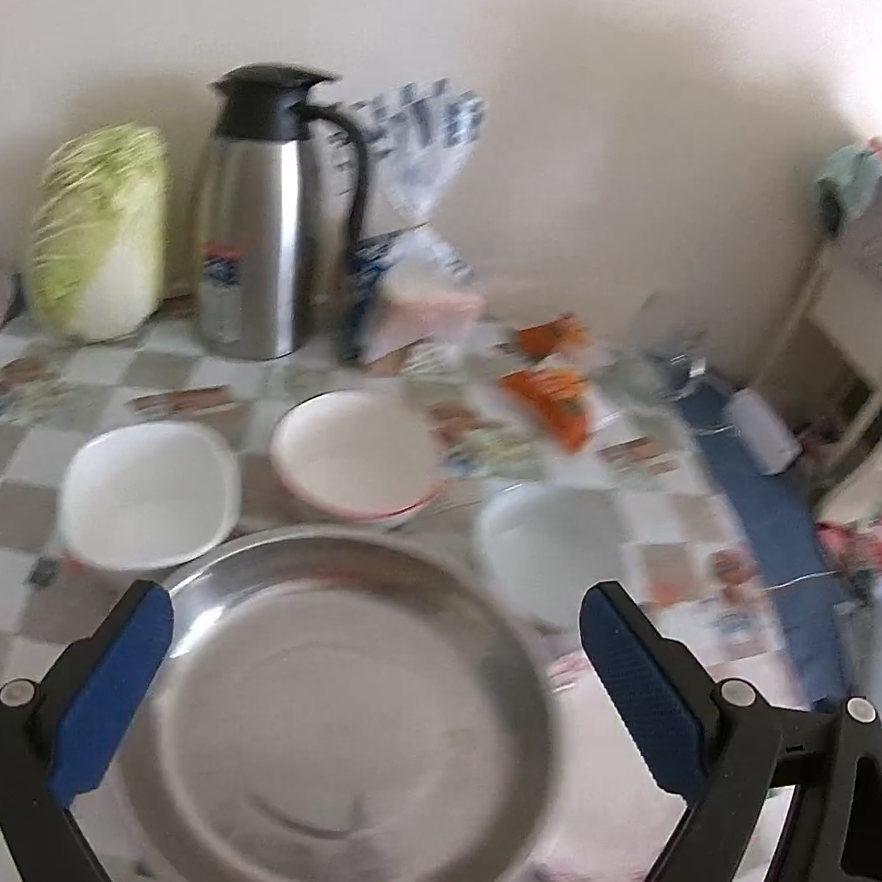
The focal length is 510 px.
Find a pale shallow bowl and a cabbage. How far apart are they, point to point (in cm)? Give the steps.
Pale shallow bowl: at (354, 455), depth: about 38.9 cm
Cabbage: at (95, 249), depth: about 37.2 cm
Difference in the image plane: about 28.8 cm
Depth difference = 38.9 - 37.2 = 1.7 cm
Straight-line distance = sqrt(difference in the image plane^2 + depth difference^2) = sqrt(28.8^2 + 1.7^2) = 28.9 cm
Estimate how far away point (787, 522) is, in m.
0.453
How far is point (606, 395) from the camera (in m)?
0.552
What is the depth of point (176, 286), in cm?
56.3
